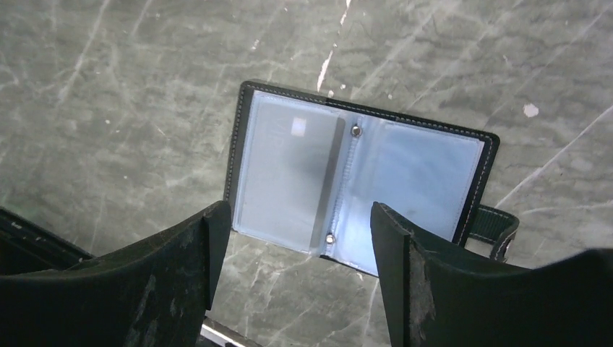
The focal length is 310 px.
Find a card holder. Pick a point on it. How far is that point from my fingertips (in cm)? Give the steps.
Where the fingertips would meet: at (300, 211), depth ≈ 14.9 cm
Card holder: at (328, 155), depth ≈ 19.4 cm
Ahead = object depth - fingertip depth = 19.4 - 14.9 = 4.5 cm
Right of the fingertips ≈ 1.6 cm
Down from the fingertips ≈ -2.9 cm
Distance = sqrt(ahead^2 + right^2 + down^2) = sqrt(4.5^2 + 1.6^2 + (-2.9)^2) = 5.6 cm
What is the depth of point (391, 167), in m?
0.19
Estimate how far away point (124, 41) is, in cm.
22.5
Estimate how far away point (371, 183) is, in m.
0.19
